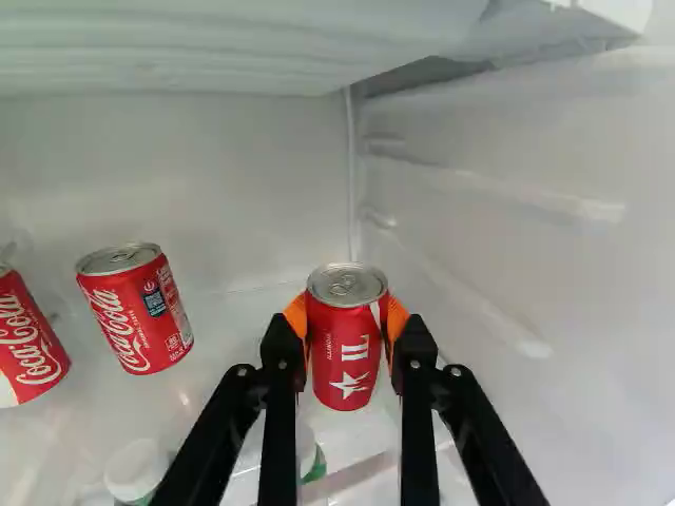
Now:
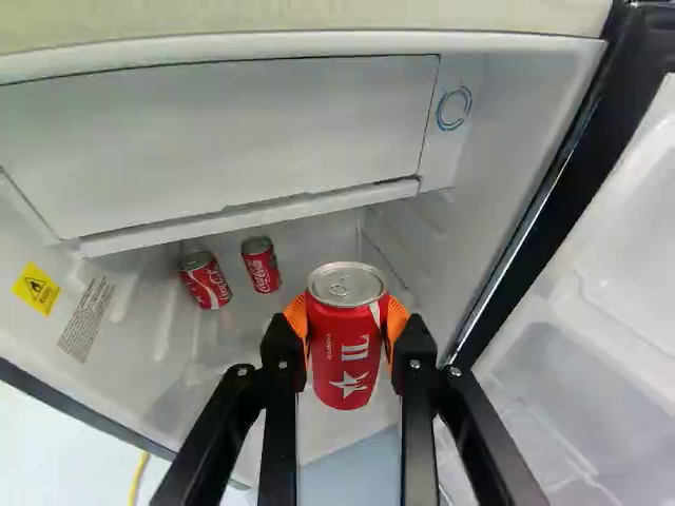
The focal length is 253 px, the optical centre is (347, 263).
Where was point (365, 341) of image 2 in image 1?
moved
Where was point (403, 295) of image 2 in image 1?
hidden
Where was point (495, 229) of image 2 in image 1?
out of view
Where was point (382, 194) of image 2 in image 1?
out of view
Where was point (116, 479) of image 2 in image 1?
out of view
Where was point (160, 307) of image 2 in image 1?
out of view
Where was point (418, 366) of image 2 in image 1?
on the gripper
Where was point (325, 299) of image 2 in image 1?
moved
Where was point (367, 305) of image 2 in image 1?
moved
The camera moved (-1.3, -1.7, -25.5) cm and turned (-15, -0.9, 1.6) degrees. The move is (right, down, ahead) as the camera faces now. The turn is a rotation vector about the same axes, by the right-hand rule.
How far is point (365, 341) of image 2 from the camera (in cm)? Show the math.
Match in image 1: it moved, so can't triangulate
Estimated depth ≈ 16.2 cm
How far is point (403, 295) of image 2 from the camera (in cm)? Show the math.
Match in image 1: hidden, so can't triangulate
Estimated depth ≈ 51.1 cm
